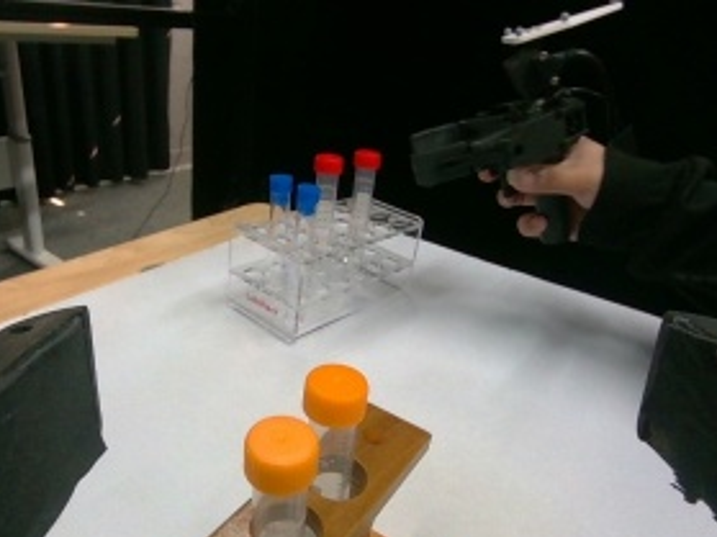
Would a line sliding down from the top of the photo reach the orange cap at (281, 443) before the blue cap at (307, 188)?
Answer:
No.
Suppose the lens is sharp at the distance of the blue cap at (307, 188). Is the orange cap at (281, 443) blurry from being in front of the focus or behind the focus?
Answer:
In front of the focus.
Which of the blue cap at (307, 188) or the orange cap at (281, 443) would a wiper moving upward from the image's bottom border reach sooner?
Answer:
The orange cap.
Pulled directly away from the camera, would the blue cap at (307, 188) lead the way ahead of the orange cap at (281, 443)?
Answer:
Yes.
